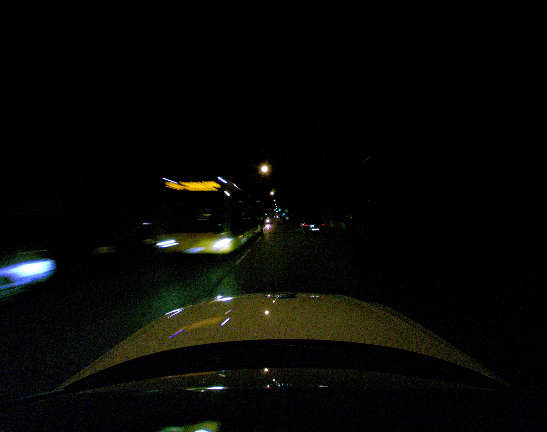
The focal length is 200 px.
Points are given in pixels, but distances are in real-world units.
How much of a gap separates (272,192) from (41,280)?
55.8 meters

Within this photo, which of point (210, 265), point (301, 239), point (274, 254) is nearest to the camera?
point (210, 265)

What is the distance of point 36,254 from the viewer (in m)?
4.32

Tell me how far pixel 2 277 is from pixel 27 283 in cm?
47

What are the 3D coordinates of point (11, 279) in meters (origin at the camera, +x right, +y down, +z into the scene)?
(-5.02, 1.21, 3.87)

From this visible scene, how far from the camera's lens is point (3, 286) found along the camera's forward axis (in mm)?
3783

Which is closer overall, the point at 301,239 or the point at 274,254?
the point at 274,254

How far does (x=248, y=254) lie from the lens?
27.7ft

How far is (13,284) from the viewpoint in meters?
3.92

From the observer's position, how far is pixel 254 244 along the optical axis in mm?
11226

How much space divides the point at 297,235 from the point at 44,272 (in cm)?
1373

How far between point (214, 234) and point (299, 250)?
3760mm

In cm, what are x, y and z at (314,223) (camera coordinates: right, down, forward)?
(286, 63, 1557)

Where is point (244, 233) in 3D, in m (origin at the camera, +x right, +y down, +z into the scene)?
(-1.68, 0.94, 10.43)

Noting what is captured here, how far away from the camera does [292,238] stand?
1448cm

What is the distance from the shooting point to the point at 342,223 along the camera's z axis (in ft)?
62.2

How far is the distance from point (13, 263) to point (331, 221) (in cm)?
2226

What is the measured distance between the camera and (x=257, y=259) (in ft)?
24.2

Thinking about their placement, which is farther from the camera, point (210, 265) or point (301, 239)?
point (301, 239)

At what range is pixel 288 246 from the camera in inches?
420

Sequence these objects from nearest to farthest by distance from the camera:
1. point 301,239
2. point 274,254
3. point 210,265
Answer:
point 210,265 < point 274,254 < point 301,239

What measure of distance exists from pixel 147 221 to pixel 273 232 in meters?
10.8
